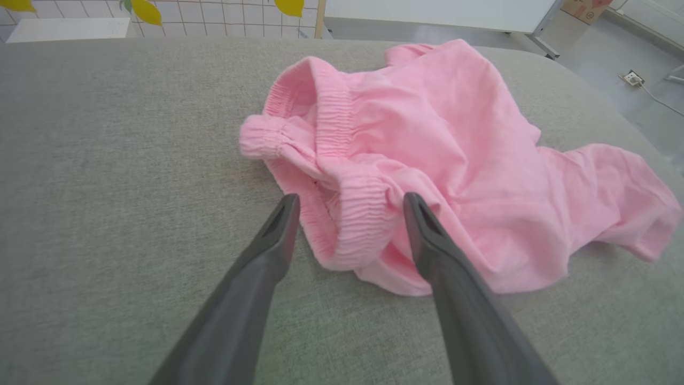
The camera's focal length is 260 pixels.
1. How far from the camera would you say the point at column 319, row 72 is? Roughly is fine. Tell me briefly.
Its depth is about 0.15 meters.
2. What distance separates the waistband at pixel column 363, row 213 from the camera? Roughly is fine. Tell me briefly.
The camera is 0.11 meters from the waistband at pixel column 363, row 213.
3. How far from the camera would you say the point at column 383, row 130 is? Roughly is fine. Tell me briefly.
Close to 0.15 meters.
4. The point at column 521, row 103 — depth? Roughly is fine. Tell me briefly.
It's about 0.30 meters away.
